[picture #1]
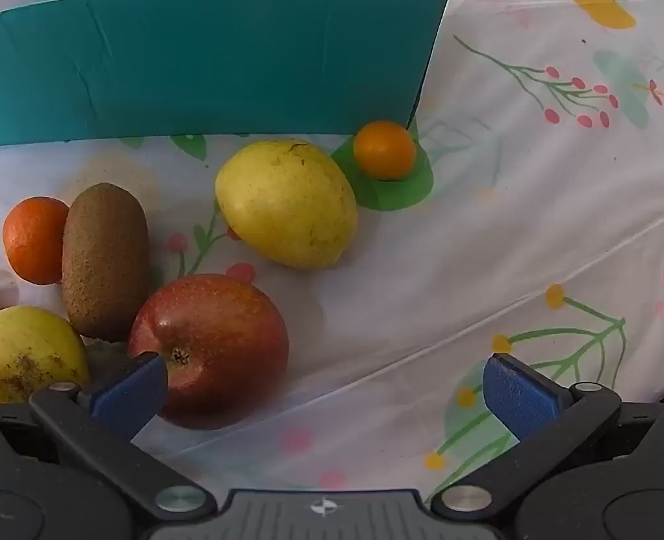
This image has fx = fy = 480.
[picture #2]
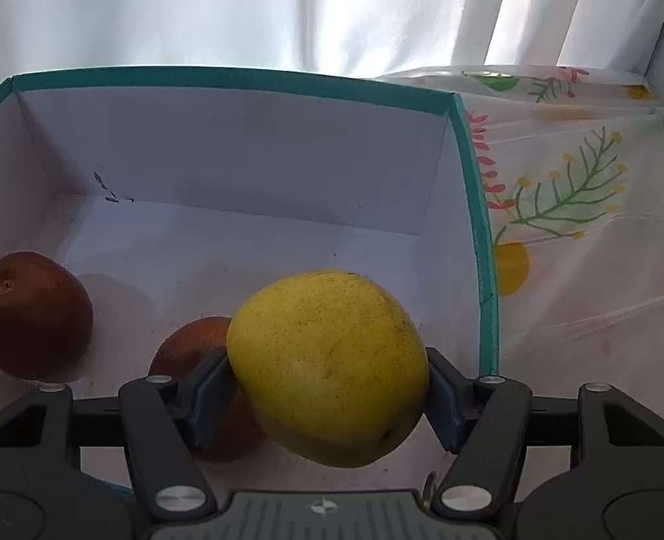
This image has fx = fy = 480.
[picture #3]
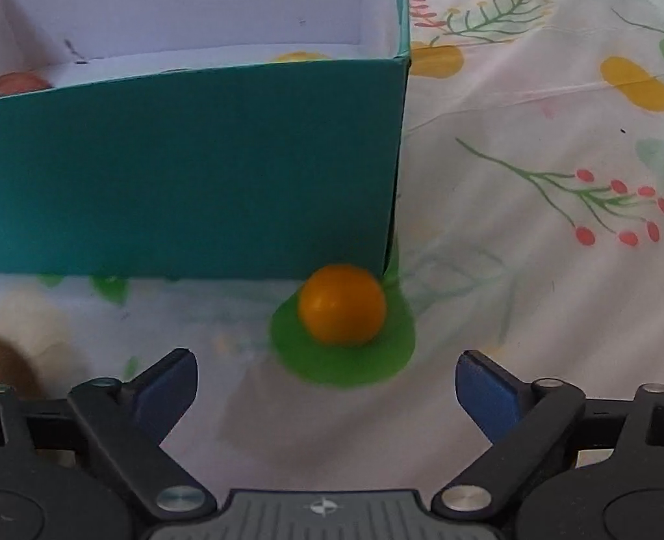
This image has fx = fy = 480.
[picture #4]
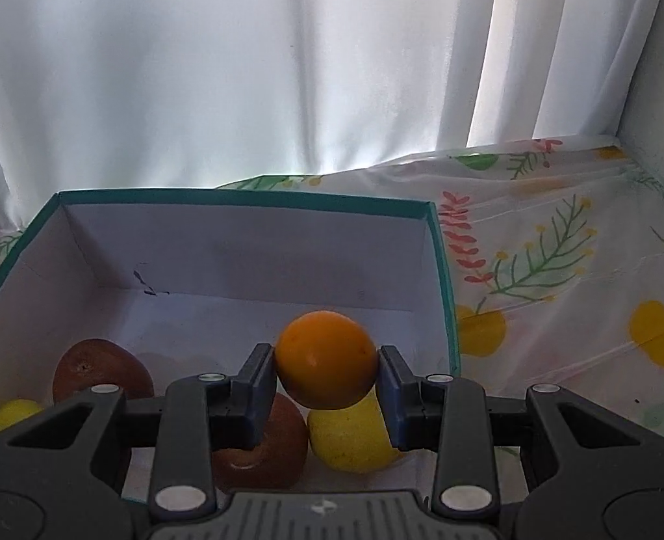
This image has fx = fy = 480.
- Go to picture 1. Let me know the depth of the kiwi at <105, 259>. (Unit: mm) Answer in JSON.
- {"result_mm": 194}
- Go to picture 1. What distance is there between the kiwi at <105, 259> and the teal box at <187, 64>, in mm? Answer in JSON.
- {"result_mm": 99}
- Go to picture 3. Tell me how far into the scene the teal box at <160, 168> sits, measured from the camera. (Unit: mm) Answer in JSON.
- {"result_mm": 152}
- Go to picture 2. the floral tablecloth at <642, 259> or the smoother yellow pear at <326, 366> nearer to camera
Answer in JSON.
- {"result": "smoother yellow pear"}
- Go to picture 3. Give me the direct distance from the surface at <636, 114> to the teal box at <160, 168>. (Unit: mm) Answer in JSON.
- {"result_mm": 317}
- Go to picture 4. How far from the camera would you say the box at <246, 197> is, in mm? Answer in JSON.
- {"result_mm": 323}
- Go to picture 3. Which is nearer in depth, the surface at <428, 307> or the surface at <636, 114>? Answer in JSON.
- {"result": "surface at <428, 307>"}
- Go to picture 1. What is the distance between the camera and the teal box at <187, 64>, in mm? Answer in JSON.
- {"result_mm": 208}
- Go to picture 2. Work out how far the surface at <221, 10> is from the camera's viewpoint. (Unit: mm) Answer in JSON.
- {"result_mm": 357}
